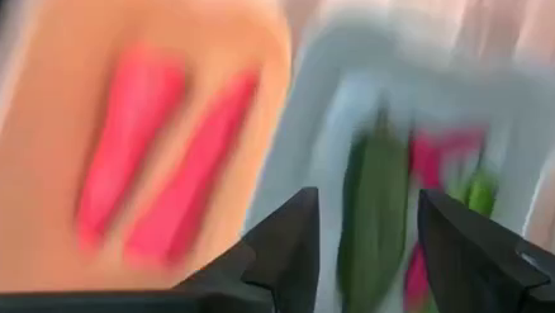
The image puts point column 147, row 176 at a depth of 30.0 cm.
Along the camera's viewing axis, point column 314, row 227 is 9.1 cm out.
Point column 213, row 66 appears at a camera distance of 28.8 cm.
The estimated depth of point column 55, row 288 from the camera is 26.4 cm.
